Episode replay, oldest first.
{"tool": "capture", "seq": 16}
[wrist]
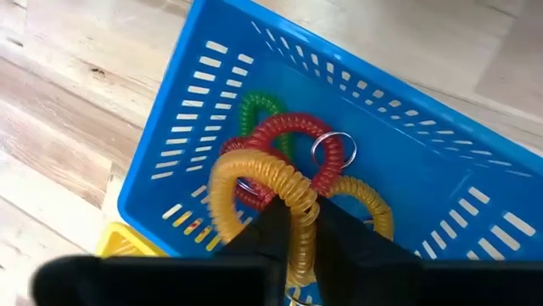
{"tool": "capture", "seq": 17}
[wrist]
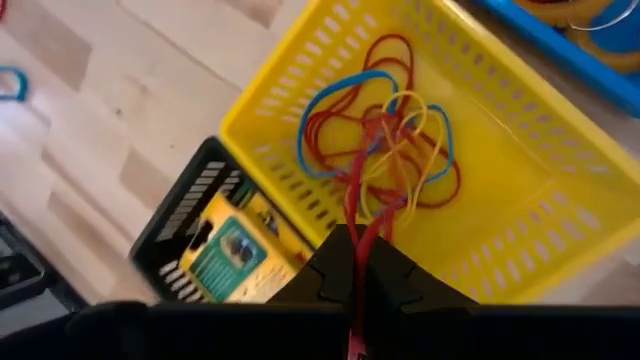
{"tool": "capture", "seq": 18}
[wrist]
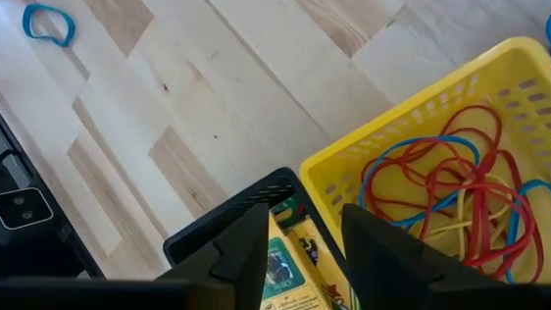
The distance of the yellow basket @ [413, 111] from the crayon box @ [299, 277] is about 116 mm.
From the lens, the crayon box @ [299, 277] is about 193 mm away.
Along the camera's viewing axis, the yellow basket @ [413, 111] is 148 mm out.
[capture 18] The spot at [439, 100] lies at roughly 152 mm from the camera.
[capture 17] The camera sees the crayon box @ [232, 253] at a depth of 199 mm.
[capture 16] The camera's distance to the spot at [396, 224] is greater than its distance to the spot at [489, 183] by 27 mm.
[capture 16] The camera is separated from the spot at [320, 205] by 89 mm.
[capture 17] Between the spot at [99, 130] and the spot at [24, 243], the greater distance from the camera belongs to the spot at [24, 243].
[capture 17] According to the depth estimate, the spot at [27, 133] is 321 mm from the camera.
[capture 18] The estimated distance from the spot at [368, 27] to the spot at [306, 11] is 43 mm.
